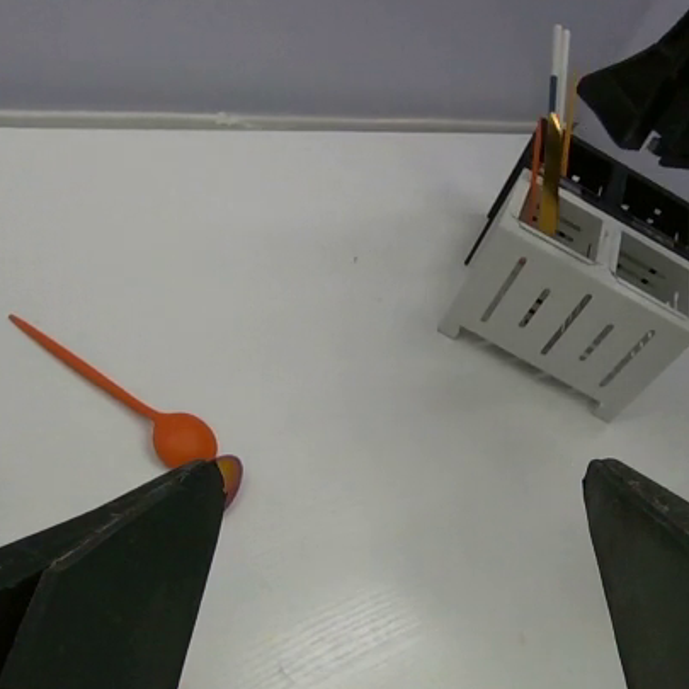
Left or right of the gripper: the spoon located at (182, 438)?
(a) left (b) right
a

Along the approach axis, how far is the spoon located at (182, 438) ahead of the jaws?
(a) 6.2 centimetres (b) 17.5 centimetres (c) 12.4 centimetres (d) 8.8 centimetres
b

